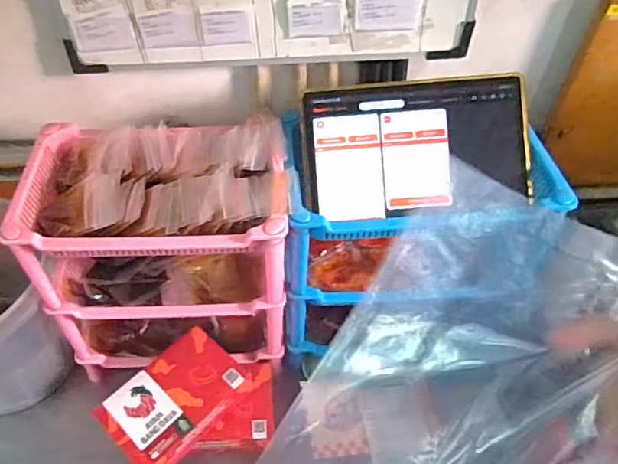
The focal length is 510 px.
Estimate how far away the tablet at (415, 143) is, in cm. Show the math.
Edge pixels: (302, 157), (528, 138)
Real size ≈ 26.1 cm
Size in the image = √((528 − 302)² + (157 − 138)²) = 227 px
Distance from the camera = focal length × real size / size in the image = 510 × 26.1 / 227 = 58.6 cm
